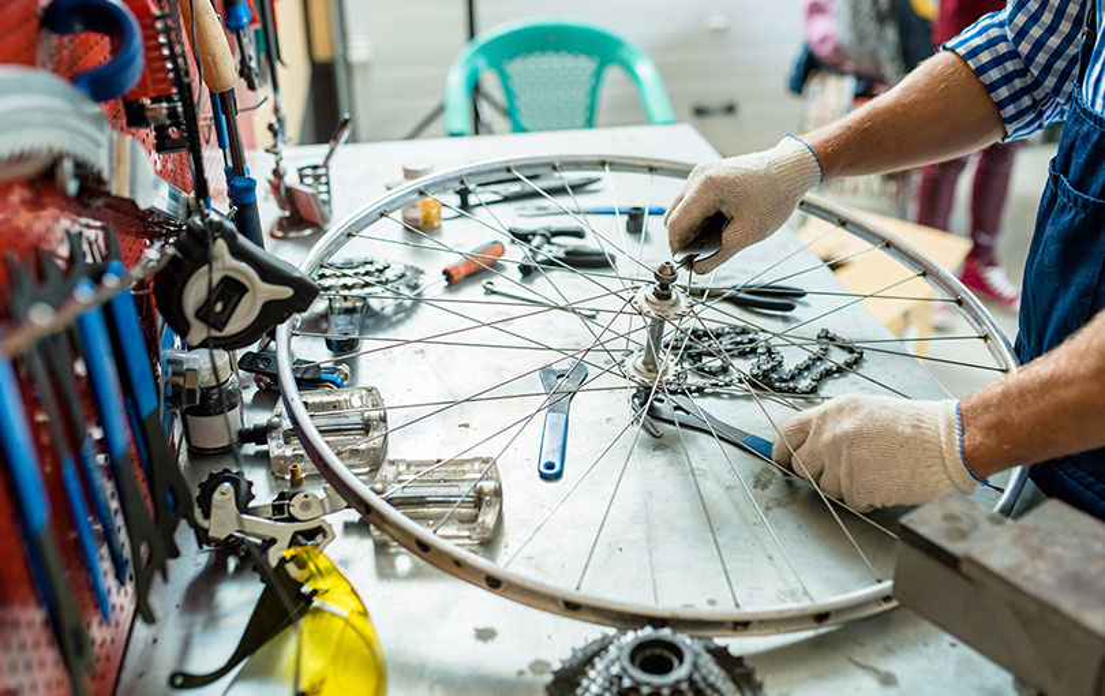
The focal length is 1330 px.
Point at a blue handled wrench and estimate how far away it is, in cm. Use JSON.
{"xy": [558, 415], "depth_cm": 116.9}
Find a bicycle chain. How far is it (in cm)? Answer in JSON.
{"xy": [763, 360], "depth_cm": 125.1}
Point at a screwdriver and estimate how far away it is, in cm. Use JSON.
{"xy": [467, 266], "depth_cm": 139.6}
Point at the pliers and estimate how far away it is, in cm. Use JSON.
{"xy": [753, 296], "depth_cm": 136.1}
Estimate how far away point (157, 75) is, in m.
1.007
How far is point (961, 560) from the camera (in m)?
0.836
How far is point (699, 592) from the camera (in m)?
1.010
